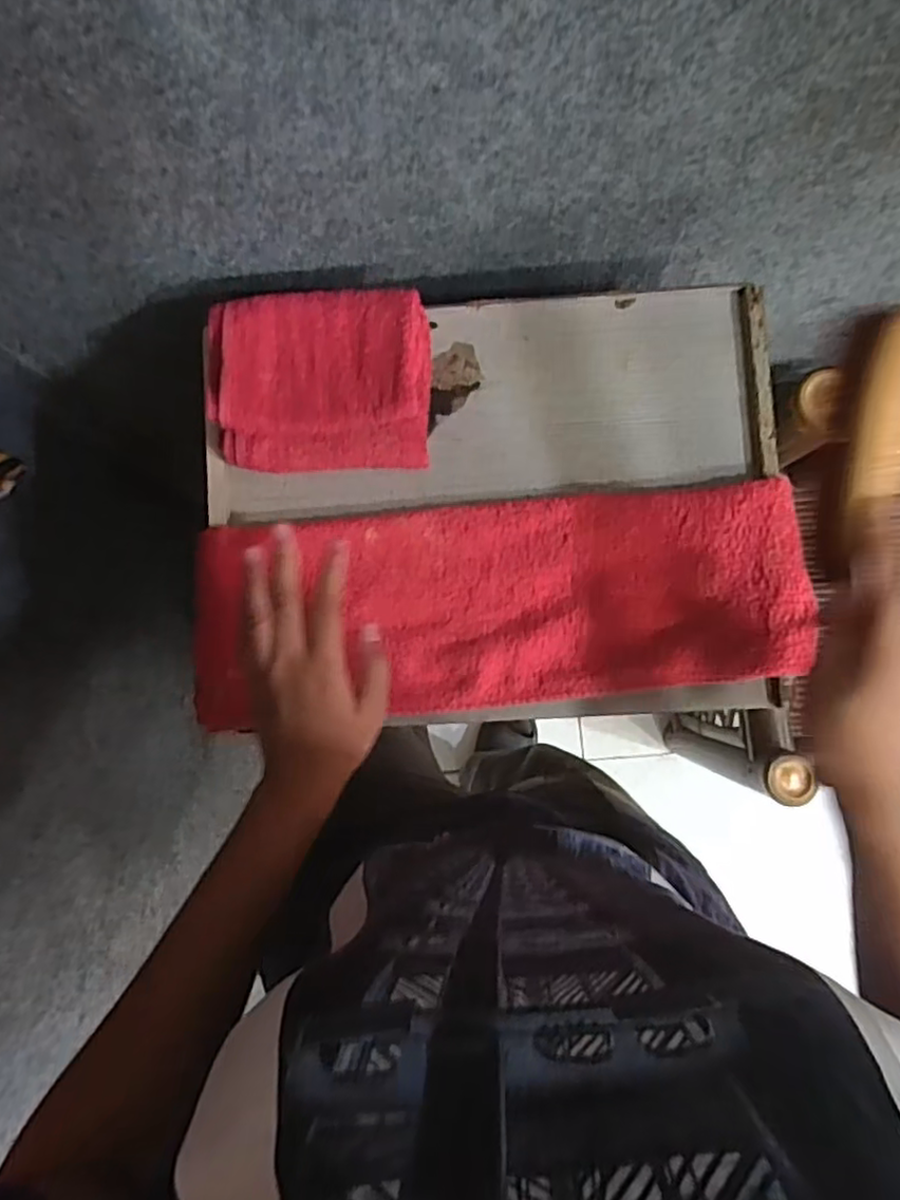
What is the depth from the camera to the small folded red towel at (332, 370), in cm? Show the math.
Edges: (207, 380), (431, 380)
True size across the line of sight ≈ 15.5 cm
Size in pixels = 431 - 207 = 224 px
Focal length ≈ 690 px
Distance = focal length * true size / size in pixels = 690 * 15.5 / 224 = 47.7 cm
